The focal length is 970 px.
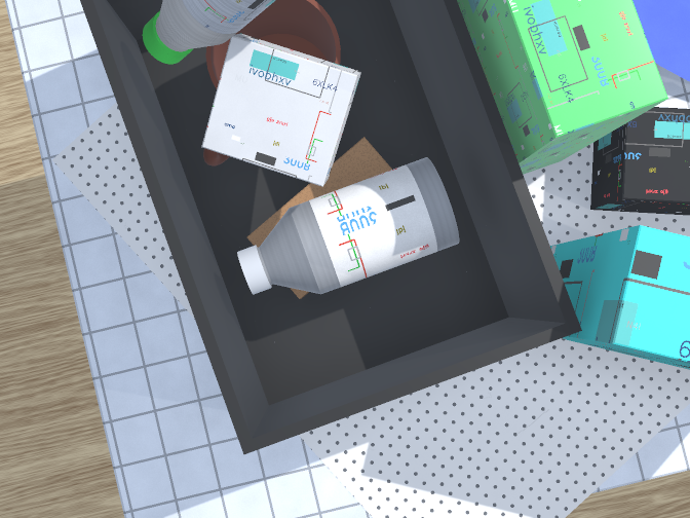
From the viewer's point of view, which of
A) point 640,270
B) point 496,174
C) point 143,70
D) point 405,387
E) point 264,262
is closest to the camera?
point 640,270

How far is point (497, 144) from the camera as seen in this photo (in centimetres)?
54.9

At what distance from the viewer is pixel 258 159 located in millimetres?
587

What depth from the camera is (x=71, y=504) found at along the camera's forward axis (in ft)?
5.235

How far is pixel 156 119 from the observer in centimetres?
65.2

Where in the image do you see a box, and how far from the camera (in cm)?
[669, 300], 49.7 cm

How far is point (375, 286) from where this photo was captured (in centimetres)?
71.0

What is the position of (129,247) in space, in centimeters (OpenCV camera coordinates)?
(-15.9, -0.9, 71.0)

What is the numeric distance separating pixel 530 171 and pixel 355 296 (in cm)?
15.6

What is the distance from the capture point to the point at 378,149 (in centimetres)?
71.4

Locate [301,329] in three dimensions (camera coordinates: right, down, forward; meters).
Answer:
(-0.032, 0.051, 0.707)

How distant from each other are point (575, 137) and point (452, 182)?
18.5cm

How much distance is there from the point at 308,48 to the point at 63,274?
1019mm

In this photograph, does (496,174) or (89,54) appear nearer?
(496,174)

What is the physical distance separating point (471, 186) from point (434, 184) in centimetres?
6.5

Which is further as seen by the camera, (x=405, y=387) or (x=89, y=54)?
(x=89, y=54)

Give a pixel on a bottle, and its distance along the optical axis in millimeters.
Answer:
(355, 232), 608 millimeters

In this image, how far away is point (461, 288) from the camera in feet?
2.332

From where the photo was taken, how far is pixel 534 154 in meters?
0.559
